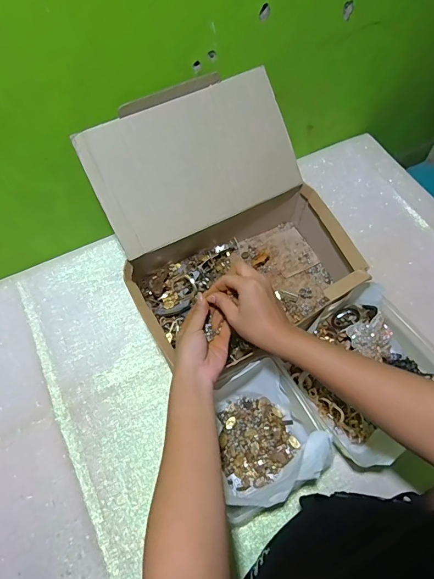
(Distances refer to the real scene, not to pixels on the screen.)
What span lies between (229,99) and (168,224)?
0.690 feet

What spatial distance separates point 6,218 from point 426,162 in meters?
0.970

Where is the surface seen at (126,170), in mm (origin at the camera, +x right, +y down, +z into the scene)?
(-133, -175, 556)

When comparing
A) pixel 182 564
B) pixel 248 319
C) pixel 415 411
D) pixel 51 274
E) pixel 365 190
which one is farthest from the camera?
pixel 365 190

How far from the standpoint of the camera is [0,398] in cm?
58.6

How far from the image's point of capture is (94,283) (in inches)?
26.88

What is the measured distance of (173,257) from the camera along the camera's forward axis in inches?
25.10

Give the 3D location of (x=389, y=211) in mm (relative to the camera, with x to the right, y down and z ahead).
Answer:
(330, -149, 726)

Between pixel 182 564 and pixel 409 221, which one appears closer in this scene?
pixel 182 564

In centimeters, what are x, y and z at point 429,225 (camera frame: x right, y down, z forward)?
(39.5, -11.9, 70.4)

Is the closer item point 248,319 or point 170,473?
point 170,473

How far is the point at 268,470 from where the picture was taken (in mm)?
513

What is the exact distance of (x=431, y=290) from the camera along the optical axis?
25.46 inches

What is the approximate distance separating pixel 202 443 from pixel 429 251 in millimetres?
545

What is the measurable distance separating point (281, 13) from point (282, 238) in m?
0.345

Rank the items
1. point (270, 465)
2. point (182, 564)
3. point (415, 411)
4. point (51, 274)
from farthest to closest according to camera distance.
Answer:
point (51, 274)
point (270, 465)
point (415, 411)
point (182, 564)

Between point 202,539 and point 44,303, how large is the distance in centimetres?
48.8

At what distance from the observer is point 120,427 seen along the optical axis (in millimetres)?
556

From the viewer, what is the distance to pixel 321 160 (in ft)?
2.647

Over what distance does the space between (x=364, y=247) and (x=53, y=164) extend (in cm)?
53.8

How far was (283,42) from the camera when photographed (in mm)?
575

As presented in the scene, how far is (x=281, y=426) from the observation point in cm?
53.8

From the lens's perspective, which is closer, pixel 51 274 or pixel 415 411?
pixel 415 411
